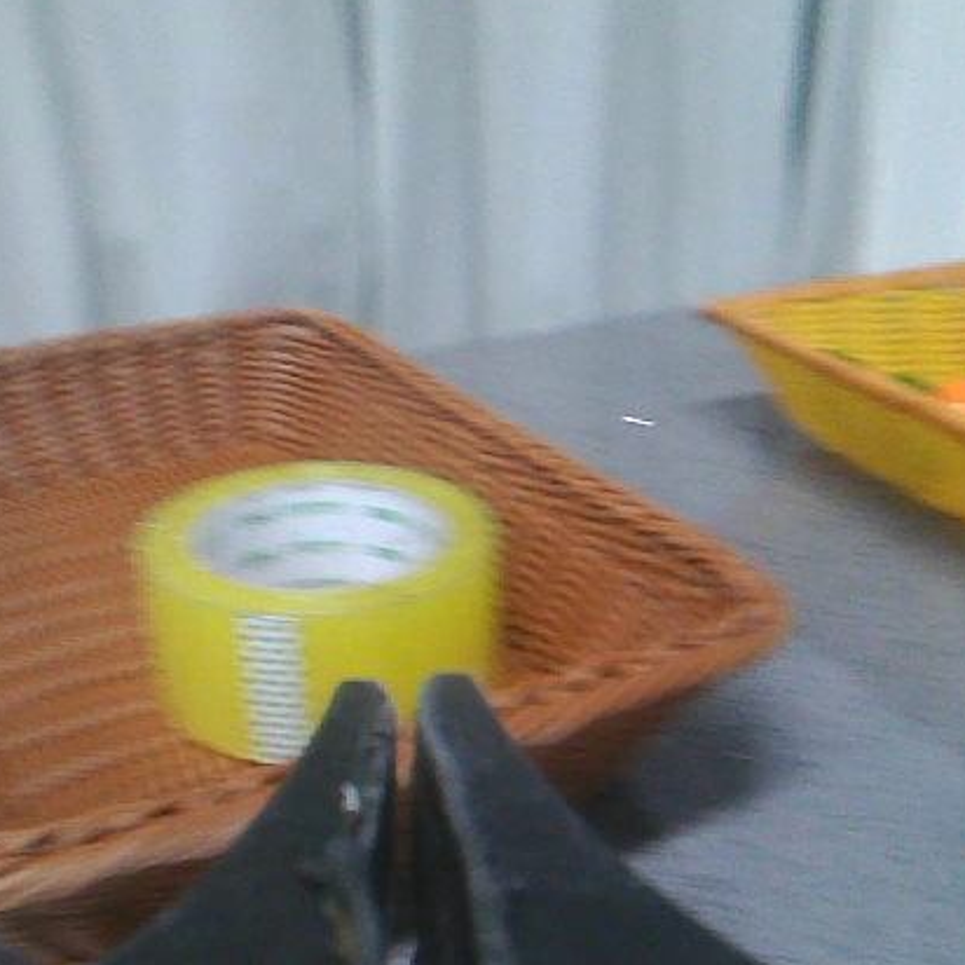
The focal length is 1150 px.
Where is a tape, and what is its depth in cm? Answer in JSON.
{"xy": [322, 556], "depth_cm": 39.7}
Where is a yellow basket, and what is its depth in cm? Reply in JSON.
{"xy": [832, 387], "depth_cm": 49.6}
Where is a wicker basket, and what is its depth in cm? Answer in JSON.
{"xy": [19, 792], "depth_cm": 32.9}
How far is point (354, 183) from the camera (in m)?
0.65
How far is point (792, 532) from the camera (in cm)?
49.0
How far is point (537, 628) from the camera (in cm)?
38.7
